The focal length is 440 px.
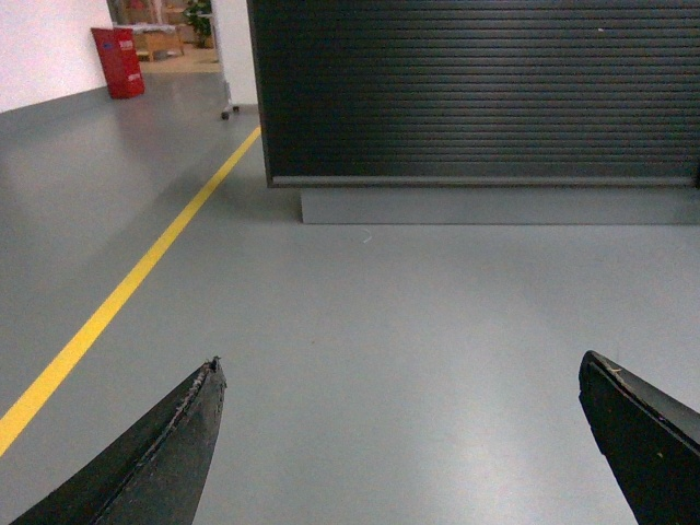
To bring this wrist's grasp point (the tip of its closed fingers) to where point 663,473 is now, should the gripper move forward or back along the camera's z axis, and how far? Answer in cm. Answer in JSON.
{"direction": "back", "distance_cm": 2.5}

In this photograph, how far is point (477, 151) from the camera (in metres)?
1.297

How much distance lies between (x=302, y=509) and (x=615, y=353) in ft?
2.354

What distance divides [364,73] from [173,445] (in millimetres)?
1258

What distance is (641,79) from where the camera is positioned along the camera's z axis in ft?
3.953

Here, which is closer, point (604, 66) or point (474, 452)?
point (474, 452)

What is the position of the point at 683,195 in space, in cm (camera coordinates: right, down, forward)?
(104.9, -24.7, 141.3)

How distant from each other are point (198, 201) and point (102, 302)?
66.3 cm

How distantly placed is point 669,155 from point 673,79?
0.220 meters

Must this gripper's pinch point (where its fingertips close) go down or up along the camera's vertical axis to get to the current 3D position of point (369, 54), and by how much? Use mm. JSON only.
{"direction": "up", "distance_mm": 606}

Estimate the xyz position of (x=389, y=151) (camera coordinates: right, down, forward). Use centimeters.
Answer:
(8.8, -35.5, 129.7)

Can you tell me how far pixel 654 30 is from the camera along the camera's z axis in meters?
1.148

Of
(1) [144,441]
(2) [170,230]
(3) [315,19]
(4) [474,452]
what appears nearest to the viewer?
(1) [144,441]

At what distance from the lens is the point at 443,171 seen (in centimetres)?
132.4

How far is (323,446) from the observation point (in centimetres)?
73.8

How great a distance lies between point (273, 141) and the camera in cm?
129.0

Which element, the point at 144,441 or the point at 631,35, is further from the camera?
the point at 631,35

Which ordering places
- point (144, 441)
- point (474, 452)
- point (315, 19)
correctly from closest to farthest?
point (144, 441) → point (474, 452) → point (315, 19)

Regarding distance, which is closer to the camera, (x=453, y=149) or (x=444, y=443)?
(x=444, y=443)

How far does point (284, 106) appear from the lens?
1.239 metres

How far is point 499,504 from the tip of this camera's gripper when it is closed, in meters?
0.675

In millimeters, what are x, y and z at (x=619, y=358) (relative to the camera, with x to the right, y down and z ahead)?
(551, 186, 924)

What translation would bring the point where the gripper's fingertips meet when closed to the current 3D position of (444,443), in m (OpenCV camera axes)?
(0.135, 0.273, 0.646)

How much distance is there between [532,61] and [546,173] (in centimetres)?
32.5

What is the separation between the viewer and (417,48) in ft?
3.818

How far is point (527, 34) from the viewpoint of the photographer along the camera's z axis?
1150mm

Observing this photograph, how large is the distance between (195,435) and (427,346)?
2.957ft
